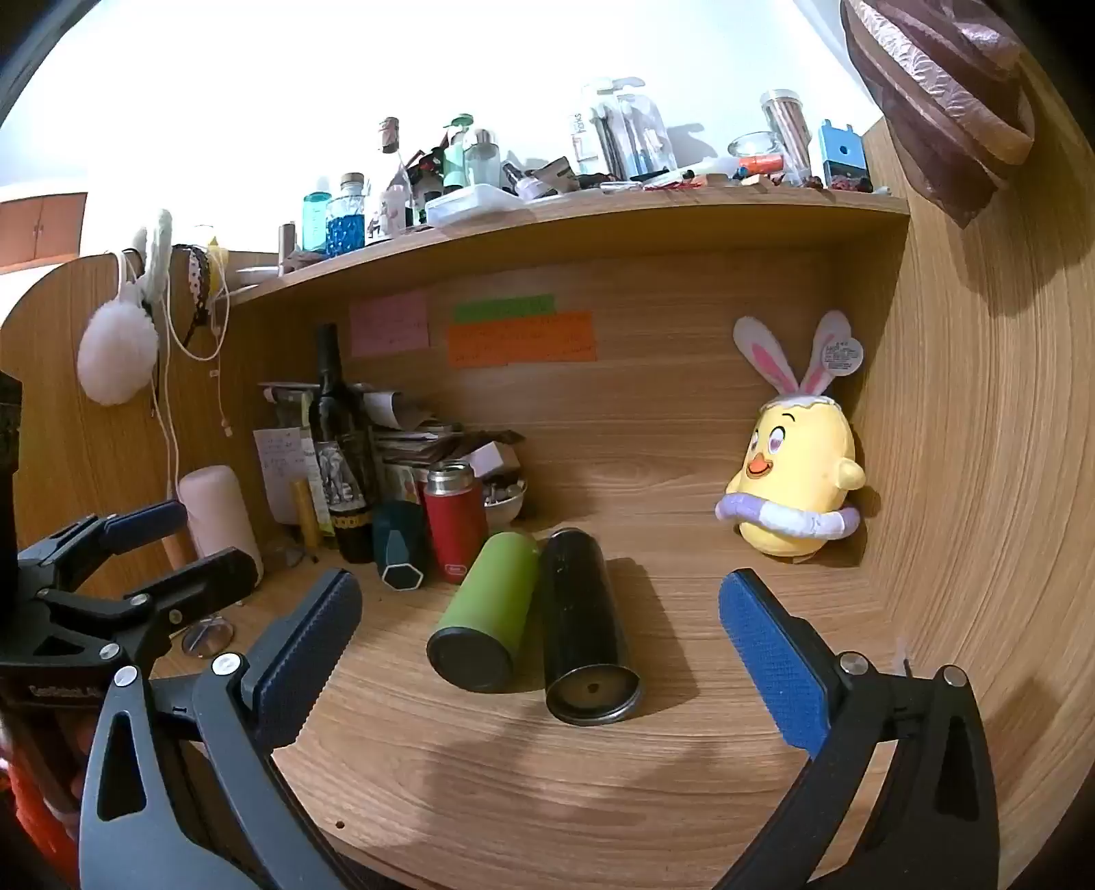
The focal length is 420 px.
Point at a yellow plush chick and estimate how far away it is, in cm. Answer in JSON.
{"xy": [800, 459], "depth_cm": 35.7}
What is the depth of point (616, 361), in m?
0.527
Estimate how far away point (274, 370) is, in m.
0.546
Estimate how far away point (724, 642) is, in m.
0.307
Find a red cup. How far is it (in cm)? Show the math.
Position in the image: (454, 492)
Edges: (429, 525), (486, 516)
Apparent size = √((486 - 429)² + (525 - 516)²) = 58 px
Real size ≈ 6.0 cm
Depth = focal length · real size / apparent size = 420 · 6.0 / 58 = 43.4 cm
